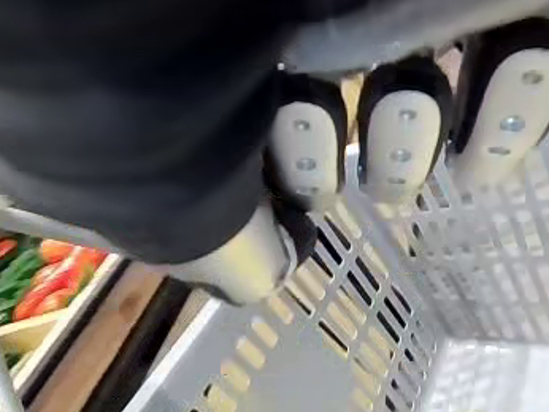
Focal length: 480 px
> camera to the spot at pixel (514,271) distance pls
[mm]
286
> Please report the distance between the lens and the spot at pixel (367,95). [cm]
9.4
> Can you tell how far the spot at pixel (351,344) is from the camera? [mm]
301
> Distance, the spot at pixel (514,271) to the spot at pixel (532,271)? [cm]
1.0
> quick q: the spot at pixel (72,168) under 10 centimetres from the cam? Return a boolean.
True
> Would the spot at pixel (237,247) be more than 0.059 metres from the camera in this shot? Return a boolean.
True
